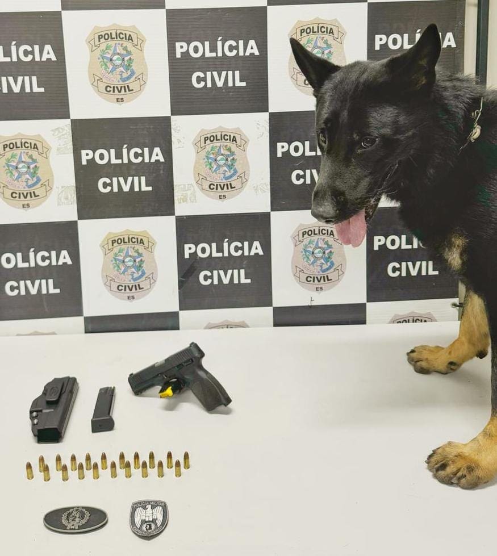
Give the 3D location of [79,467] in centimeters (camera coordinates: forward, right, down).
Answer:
(96, -30, 33)

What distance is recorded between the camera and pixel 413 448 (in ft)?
3.37

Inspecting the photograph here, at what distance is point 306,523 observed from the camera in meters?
0.84

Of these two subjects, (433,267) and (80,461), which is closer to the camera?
(80,461)

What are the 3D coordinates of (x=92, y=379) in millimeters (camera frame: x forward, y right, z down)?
(1359, -387, 251)

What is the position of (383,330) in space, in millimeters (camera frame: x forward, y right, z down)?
(1646, 405, 157)

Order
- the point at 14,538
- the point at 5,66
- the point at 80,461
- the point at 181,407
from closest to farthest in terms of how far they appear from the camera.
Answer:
the point at 14,538
the point at 80,461
the point at 181,407
the point at 5,66

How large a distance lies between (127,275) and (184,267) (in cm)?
17

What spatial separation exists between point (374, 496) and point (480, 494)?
0.59 feet

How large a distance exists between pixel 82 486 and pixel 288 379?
0.56 meters

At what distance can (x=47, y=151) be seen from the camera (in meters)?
1.57

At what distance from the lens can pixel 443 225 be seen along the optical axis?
1047mm

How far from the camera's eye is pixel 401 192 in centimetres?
110

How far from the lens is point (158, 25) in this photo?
1.51 metres

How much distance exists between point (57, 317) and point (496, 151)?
1289 millimetres

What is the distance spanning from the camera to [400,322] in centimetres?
172

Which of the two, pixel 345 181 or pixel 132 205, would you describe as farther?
pixel 132 205

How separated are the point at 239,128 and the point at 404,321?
78cm

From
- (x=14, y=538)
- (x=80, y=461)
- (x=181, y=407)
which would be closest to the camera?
(x=14, y=538)

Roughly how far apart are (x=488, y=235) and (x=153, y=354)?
0.92 m

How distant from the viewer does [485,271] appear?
1003mm

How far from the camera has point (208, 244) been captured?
1.65 metres

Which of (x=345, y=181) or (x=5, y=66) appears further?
(x=5, y=66)
